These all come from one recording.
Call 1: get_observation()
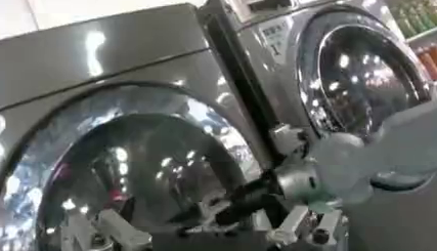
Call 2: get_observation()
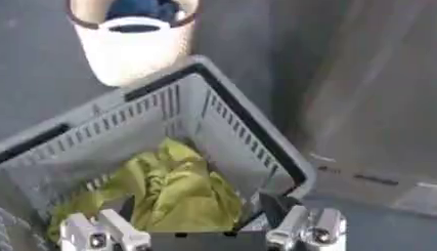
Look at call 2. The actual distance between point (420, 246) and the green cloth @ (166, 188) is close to 46.5 cm.
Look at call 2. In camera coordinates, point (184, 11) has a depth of 81.2 cm.
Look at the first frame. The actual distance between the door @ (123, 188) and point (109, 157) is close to 6.8 cm.
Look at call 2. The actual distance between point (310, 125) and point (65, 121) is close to 37.5 cm.
